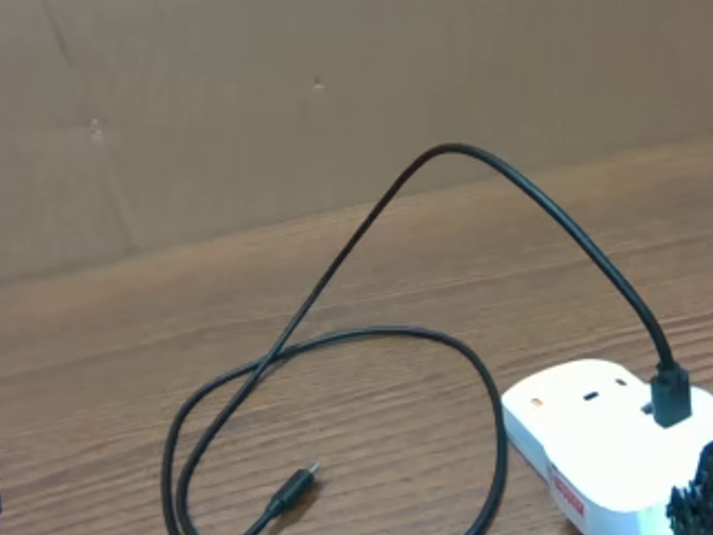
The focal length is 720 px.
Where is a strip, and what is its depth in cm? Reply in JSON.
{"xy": [597, 437], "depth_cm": 27.1}
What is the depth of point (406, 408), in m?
0.387
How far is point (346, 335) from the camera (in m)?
0.459
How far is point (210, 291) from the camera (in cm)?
55.3
